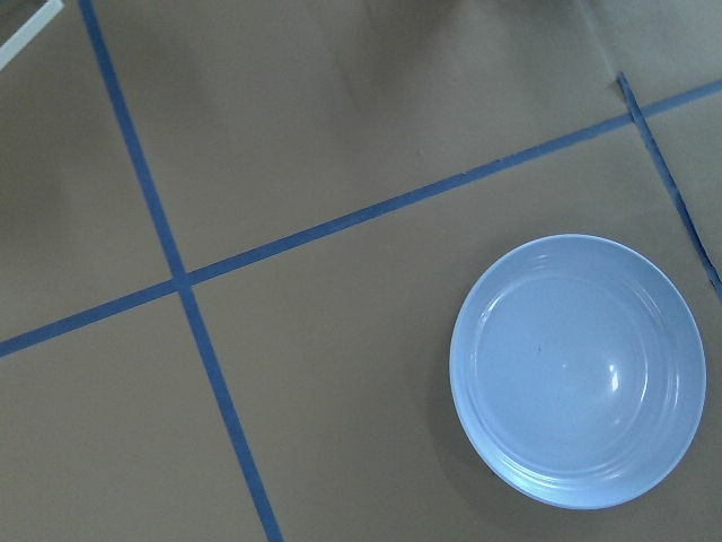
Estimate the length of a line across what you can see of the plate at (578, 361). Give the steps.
Actual size ~ 20.2 cm
Opposite edges: (578, 235), (578, 508)
Size in the image = 508 - 235 = 273 px
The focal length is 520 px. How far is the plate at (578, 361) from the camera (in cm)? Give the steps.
Depth = focal length * actual size / size in the image = 520 * 20.2 / 273 = 38.5 cm
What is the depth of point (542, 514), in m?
0.40
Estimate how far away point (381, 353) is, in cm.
40.0
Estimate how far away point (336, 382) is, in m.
0.39
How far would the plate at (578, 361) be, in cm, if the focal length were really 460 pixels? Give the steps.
Depth = focal length * actual size / size in the image = 460 * 20.2 / 273 = 34.0 cm
